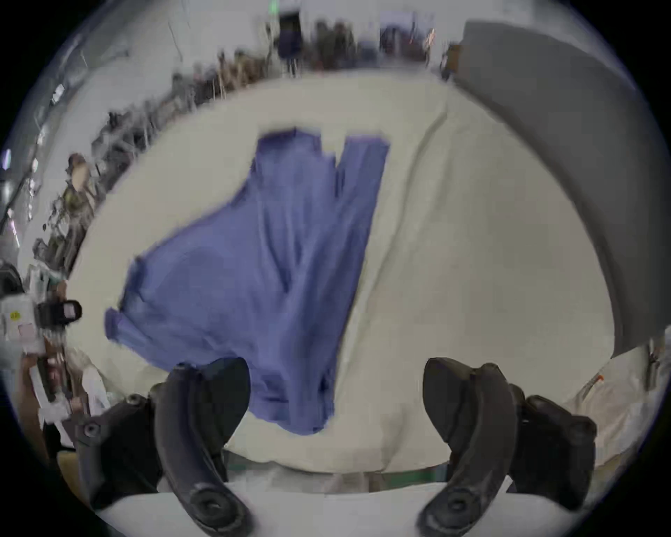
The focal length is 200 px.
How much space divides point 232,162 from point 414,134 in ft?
1.91

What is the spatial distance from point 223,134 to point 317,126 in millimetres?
509

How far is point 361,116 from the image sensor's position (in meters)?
0.61

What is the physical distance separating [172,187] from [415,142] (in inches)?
31.85

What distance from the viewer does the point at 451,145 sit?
1.548 ft

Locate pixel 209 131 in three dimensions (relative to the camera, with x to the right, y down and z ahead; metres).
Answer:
(-0.723, -0.785, 0.809)

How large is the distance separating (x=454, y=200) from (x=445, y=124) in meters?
0.50

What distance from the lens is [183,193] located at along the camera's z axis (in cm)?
45.8

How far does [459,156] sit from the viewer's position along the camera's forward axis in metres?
0.44

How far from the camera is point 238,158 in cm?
51.1

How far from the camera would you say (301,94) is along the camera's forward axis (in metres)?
0.93

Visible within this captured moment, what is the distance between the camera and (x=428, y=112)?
2.193 feet

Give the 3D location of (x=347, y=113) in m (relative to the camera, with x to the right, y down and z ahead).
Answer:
(0.049, -0.635, 0.649)

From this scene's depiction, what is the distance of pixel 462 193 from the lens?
37.7 cm

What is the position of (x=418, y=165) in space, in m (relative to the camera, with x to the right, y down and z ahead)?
(0.200, -0.250, 0.411)

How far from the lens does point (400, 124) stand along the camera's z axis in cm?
55.6

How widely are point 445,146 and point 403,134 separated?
13.5 centimetres

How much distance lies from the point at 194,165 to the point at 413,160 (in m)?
0.75
